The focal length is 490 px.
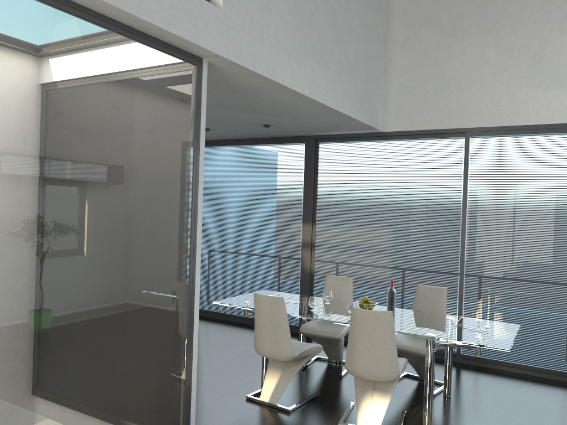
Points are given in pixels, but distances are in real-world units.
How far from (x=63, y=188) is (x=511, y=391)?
175 inches

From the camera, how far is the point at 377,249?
6156 mm

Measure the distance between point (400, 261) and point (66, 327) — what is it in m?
4.36

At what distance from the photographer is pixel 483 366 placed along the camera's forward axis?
552cm

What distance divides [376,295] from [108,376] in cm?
404

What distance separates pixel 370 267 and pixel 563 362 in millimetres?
2296

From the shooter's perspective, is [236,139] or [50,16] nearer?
[50,16]

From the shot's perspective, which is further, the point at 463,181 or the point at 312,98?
the point at 463,181

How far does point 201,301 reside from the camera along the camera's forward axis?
7.55 meters

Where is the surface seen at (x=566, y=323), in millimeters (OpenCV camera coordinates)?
(2951, 1159, 5126)

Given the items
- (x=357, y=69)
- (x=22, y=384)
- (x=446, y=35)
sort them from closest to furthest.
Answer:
1. (x=22, y=384)
2. (x=357, y=69)
3. (x=446, y=35)

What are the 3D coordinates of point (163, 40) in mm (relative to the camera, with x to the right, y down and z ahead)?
(-732, -1049, 2996)

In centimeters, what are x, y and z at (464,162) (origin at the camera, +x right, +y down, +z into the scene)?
(208, -57, 565)

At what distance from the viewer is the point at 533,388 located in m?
4.89

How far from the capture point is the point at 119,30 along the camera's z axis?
2709 mm

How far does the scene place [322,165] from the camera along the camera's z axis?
6.55m

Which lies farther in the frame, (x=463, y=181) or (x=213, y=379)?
(x=463, y=181)

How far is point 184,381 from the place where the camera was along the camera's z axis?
10.8 feet

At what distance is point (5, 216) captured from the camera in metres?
2.20

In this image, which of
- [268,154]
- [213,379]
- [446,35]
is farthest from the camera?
[268,154]

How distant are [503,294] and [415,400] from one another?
176cm

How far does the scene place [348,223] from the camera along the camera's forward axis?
6384mm

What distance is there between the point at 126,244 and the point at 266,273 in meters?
4.27
